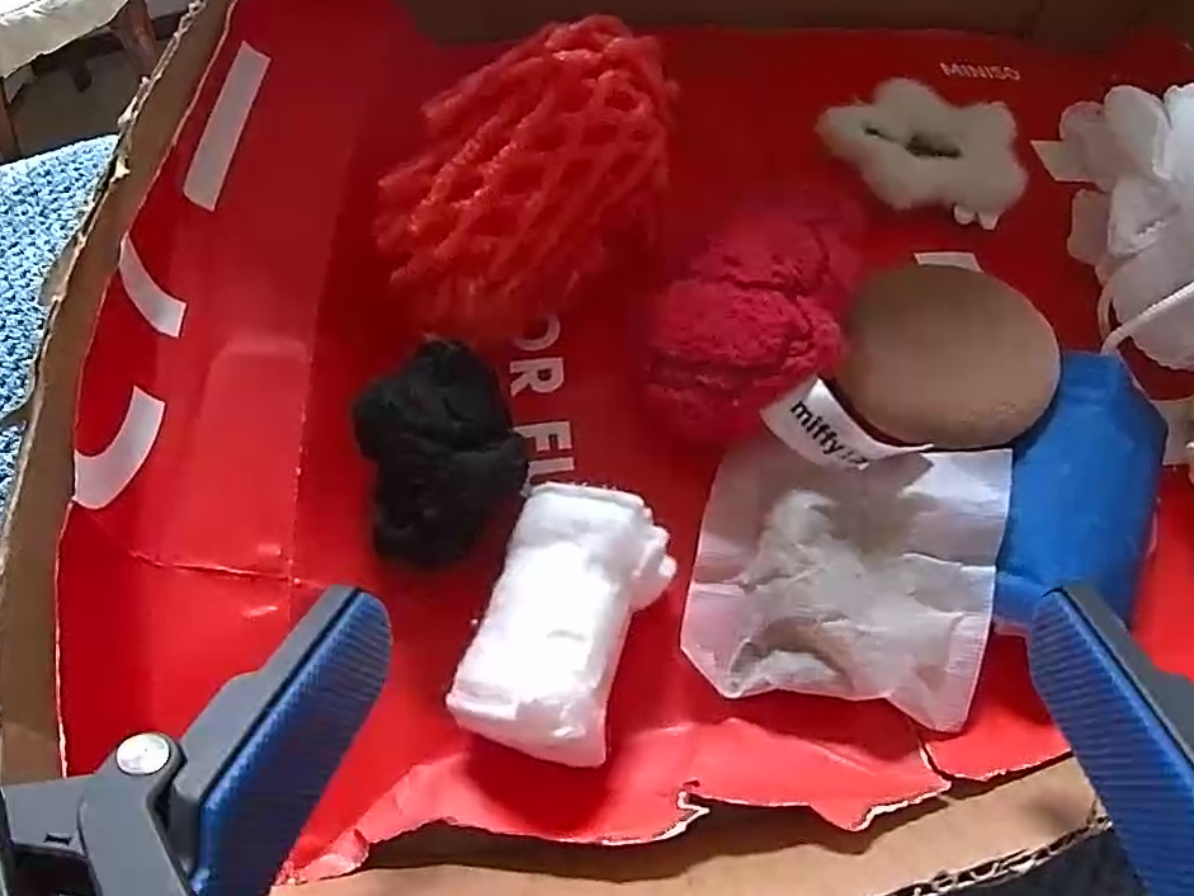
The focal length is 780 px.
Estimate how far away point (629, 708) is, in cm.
12.7
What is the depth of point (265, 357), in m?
0.14
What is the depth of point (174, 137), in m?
0.13
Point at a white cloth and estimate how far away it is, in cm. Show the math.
Position in the image: (589, 555)
Opposite edges: (493, 591), (624, 640)
Size in pixels = sqrt((624 - 493)^2 + (640 - 591)^2) = 140 px
True size ≈ 2.3 cm
Depth = focal length * true size / size in pixels = 780 * 2.3 / 140 = 12.8 cm
